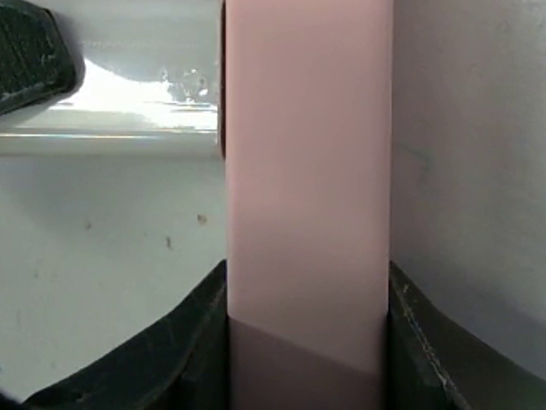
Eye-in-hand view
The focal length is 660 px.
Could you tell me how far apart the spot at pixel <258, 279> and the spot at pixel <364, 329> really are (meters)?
0.020 m
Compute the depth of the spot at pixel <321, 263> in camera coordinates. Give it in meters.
0.110 m
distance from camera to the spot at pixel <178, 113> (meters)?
0.110 m
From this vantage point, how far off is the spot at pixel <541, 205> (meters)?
0.128 m
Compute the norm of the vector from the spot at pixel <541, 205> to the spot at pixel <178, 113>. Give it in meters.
0.073 m
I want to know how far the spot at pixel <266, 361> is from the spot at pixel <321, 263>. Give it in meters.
0.019 m
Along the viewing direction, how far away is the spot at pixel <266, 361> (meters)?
0.112 m
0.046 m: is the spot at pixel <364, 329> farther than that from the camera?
Yes
